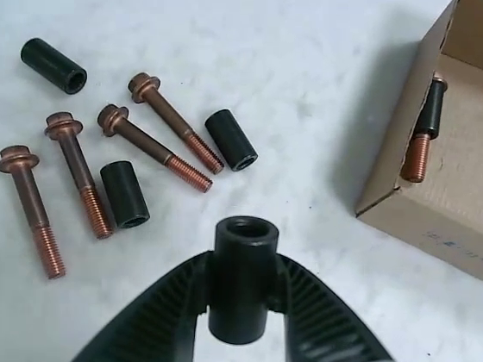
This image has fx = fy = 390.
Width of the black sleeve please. 2.4 cm
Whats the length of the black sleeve 4.0 cm
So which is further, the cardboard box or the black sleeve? the cardboard box
